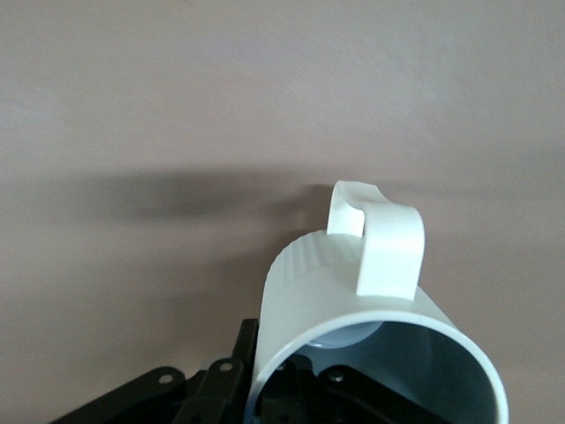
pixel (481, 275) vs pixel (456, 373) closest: pixel (456, 373)
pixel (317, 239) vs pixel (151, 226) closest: pixel (317, 239)
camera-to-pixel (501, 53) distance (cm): 17.0
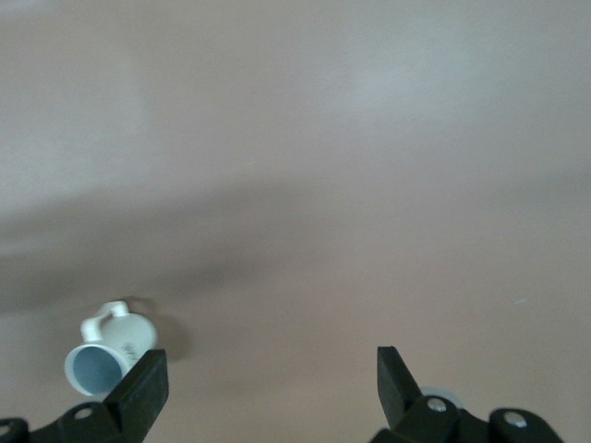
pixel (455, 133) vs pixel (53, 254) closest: pixel (455, 133)
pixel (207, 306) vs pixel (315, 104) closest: pixel (315, 104)
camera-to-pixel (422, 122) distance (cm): 46.6
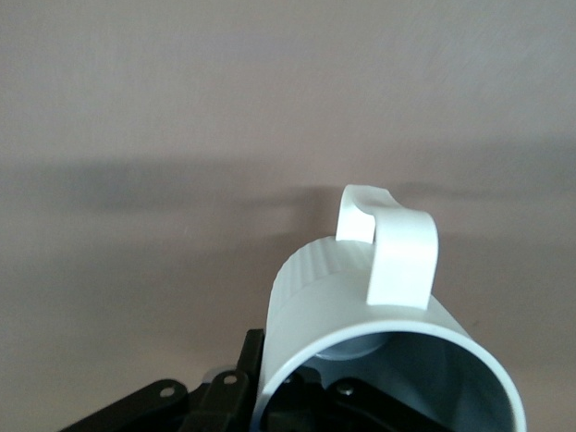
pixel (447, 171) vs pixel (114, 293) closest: pixel (447, 171)
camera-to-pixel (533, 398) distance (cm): 22.9
